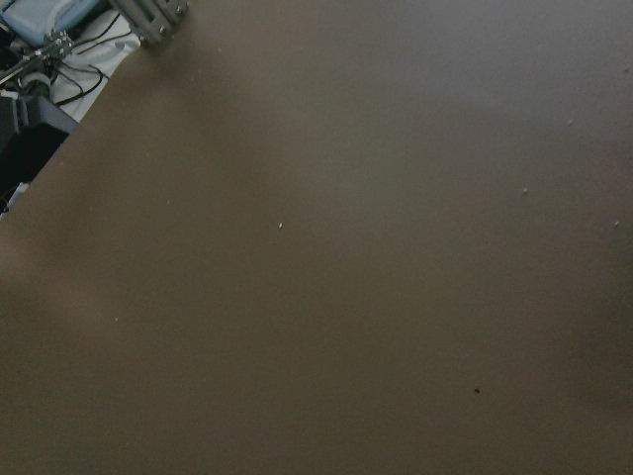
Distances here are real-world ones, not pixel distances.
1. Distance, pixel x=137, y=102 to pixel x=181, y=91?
roughly 52 mm
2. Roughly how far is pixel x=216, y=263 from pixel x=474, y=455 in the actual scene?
roughly 233 mm
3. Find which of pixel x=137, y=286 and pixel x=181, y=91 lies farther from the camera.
pixel x=181, y=91
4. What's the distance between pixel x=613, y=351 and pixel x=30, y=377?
roughly 439 mm
